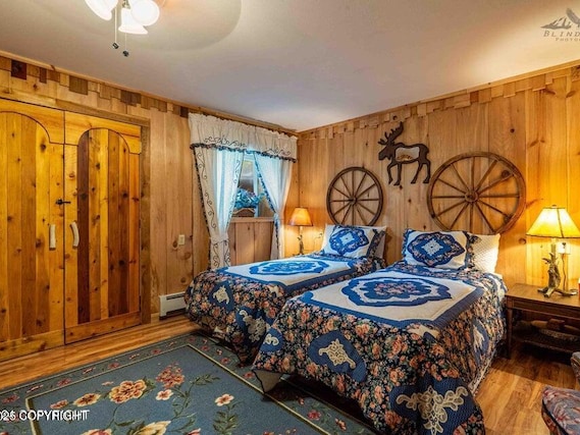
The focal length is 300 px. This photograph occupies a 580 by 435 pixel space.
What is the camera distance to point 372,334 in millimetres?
1550

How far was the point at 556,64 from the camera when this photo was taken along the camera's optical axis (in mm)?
2398

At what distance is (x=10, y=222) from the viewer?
2.50 meters

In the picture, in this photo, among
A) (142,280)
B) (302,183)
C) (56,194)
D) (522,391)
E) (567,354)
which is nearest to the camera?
(522,391)

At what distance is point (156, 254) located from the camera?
3273 millimetres

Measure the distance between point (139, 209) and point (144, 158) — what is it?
524 millimetres

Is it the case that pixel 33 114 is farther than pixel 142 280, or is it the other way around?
pixel 142 280

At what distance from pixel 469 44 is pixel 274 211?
288 cm

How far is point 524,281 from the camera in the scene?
2634mm

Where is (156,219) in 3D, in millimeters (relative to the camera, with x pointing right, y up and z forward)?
(-1403, -21, 3263)

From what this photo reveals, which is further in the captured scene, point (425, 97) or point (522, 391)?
point (425, 97)

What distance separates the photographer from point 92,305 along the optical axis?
2885 millimetres

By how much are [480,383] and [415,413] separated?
2.98 feet

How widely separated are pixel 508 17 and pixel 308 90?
5.45ft

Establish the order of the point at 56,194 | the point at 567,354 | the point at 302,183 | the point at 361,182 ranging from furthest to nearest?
the point at 302,183 → the point at 361,182 → the point at 56,194 → the point at 567,354

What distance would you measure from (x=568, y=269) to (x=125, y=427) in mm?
3348

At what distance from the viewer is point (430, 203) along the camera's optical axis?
126 inches

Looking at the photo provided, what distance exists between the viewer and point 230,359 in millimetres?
2374

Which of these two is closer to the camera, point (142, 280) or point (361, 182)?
point (142, 280)

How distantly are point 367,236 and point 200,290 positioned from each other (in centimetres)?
185

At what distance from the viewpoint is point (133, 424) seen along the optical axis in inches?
65.3

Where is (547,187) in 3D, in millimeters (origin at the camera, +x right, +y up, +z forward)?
(2225, 255, 2508)

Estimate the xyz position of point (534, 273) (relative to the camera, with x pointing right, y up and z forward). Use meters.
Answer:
(2.17, -0.50, 2.59)
